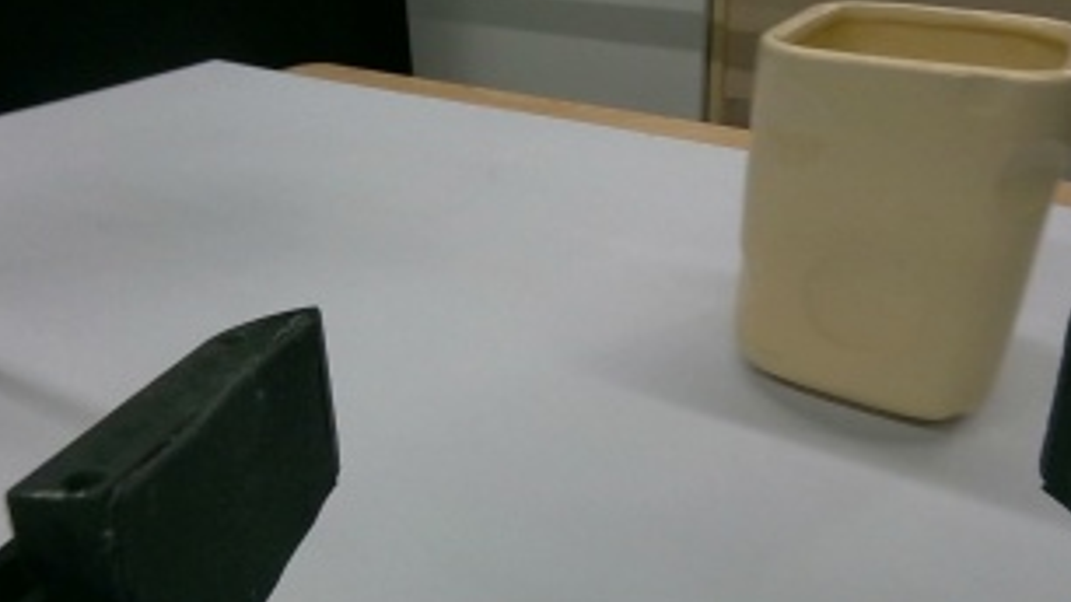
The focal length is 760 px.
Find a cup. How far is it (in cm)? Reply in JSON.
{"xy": [915, 99], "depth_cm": 18.5}
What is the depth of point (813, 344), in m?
0.233
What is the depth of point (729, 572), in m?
0.189
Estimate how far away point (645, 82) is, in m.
1.593
